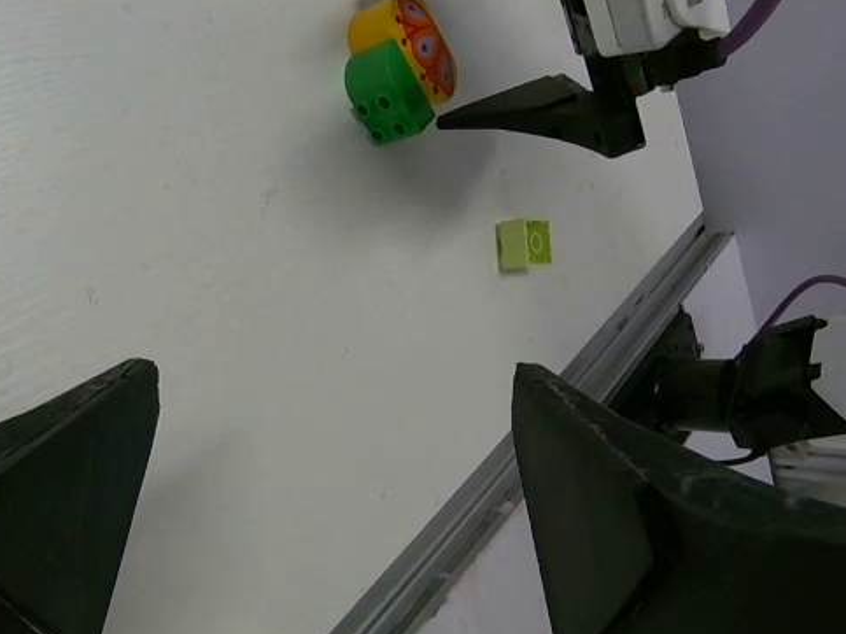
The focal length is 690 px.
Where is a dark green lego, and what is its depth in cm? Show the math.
Location: (382, 88)
Endpoints: (363, 51), (406, 137)
Apparent size = √((406 − 363)² + (137 − 51)²) = 96 px
Actual size ≈ 5.1 cm
Depth = focal length × actual size / apparent size = 690 × 5.1 / 96 = 36.7 cm
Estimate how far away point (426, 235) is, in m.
0.412
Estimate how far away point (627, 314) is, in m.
0.599
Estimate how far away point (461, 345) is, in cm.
43.0
